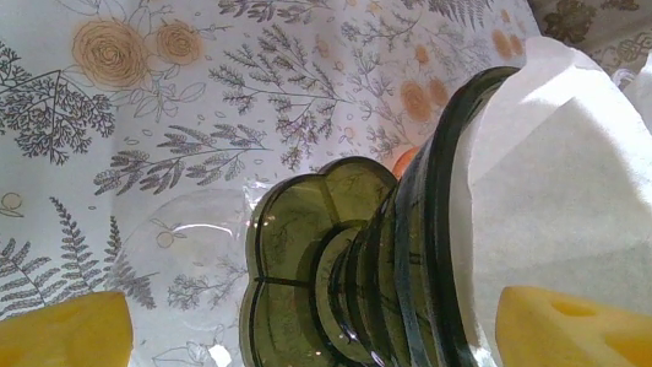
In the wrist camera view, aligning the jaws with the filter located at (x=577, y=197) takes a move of 70mm right and 3mm up.
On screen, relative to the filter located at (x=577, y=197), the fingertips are lower.
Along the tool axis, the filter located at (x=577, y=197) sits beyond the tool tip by 36mm.
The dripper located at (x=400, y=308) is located 17mm from the end effector's fingertips.
